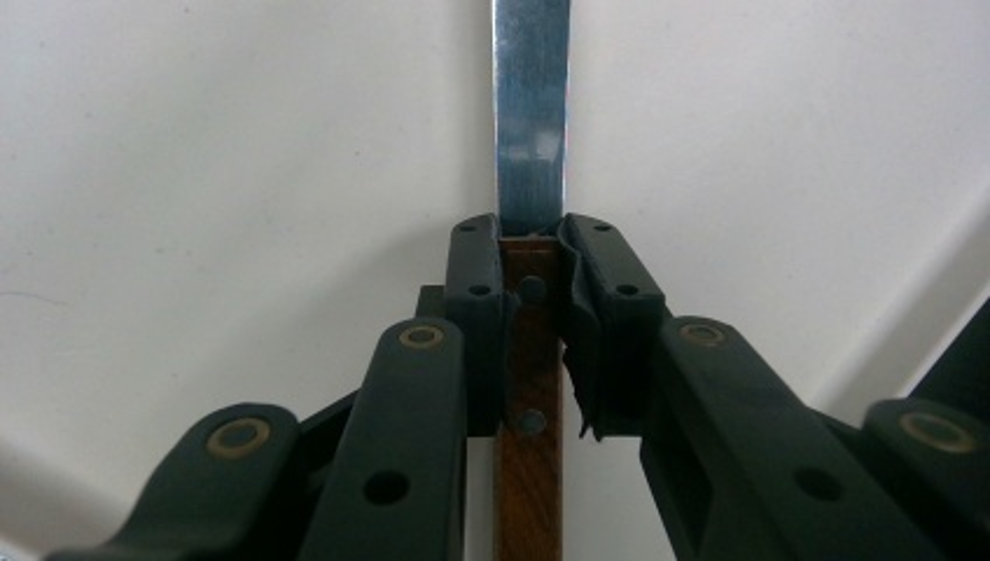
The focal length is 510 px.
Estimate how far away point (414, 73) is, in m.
0.103
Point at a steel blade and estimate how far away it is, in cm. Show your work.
Location: (531, 115)
Opposite edges: (496, 118), (563, 118)
Size in pixels = 563 - 496 = 67 px
True size ~ 1.3 cm
Distance from the camera = focal length * true size / size in pixels = 510 * 1.3 / 67 = 9.9 cm
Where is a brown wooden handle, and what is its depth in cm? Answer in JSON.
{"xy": [531, 466], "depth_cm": 10.2}
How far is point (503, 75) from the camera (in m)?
0.097
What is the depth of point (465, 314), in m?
0.076
